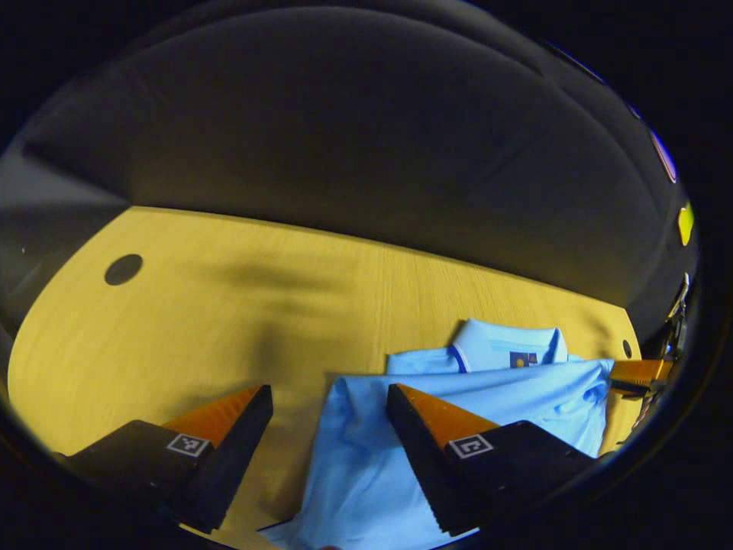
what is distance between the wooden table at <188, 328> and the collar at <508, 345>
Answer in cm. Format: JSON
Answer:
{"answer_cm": 32.6}
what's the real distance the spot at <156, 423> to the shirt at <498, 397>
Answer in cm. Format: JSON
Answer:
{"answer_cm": 29.3}
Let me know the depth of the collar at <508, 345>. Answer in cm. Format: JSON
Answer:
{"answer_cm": 23.3}
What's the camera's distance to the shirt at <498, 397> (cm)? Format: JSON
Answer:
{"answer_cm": 17.6}
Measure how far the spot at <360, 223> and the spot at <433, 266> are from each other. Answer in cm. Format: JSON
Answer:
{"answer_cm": 11.1}
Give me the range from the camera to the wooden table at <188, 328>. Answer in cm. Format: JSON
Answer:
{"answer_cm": 16.8}
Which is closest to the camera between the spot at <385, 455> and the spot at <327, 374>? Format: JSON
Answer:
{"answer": "spot at <385, 455>"}
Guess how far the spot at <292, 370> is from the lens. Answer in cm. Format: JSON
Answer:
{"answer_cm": 17.2}
